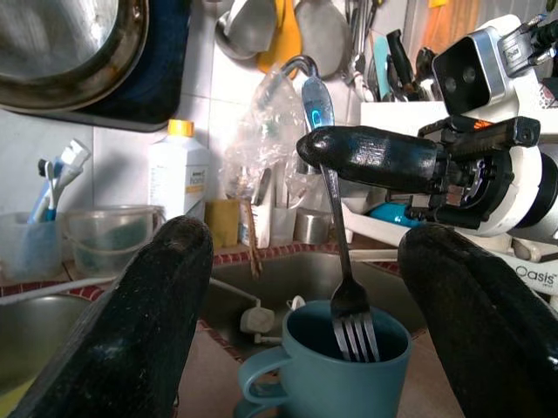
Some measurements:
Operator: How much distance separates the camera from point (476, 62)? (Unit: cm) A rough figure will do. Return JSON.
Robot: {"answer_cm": 19}
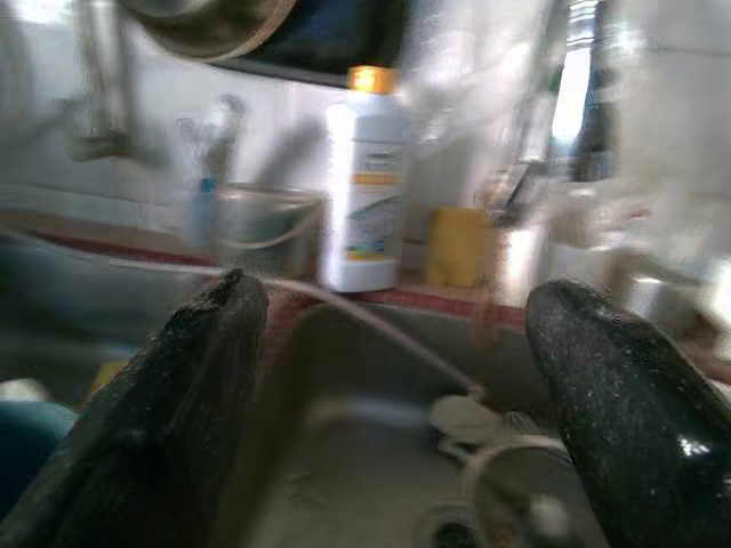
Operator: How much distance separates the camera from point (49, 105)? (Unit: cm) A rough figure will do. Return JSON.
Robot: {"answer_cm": 57}
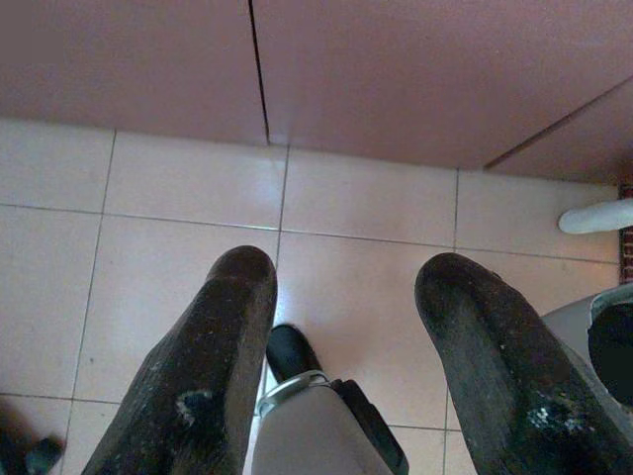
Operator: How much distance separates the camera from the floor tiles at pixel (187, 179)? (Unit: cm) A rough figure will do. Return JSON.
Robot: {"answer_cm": 66}
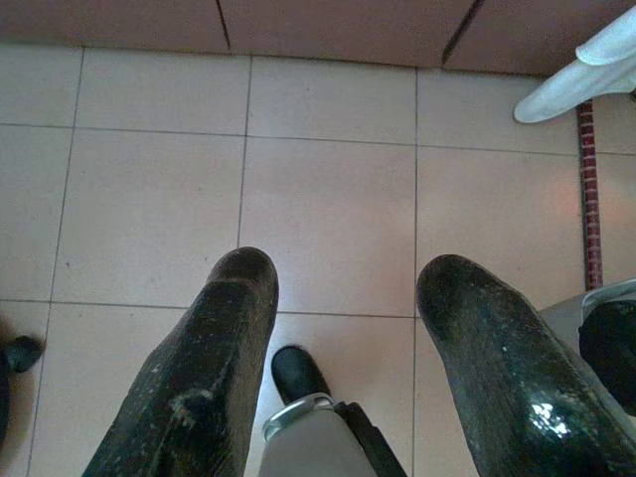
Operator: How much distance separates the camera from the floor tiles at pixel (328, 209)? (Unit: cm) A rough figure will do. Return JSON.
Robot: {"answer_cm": 69}
